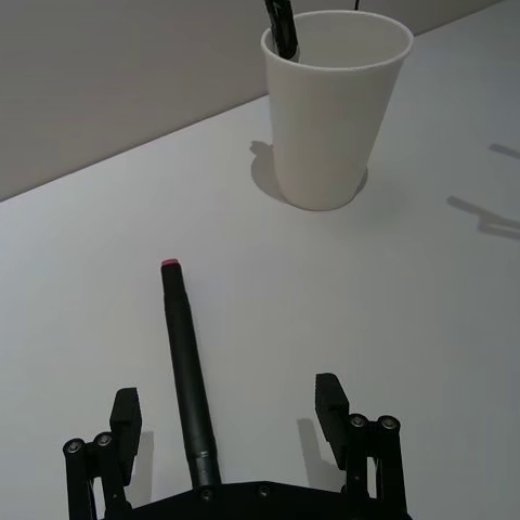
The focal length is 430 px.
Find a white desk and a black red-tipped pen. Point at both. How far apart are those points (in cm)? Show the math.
White desk: at (25, 326), depth ≈ 26.1 cm
Black red-tipped pen: at (183, 347), depth ≈ 23.5 cm
Gap across the image ≈ 9.9 cm
Depth gap = 26.1 − 23.5 = 2.6 cm
Distance = √(gap across the image² + depth gap²) = √(9.9² + 2.6²) = 10.2 cm
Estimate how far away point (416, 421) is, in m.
0.217
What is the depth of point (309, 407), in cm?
22.6
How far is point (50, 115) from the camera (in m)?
0.327
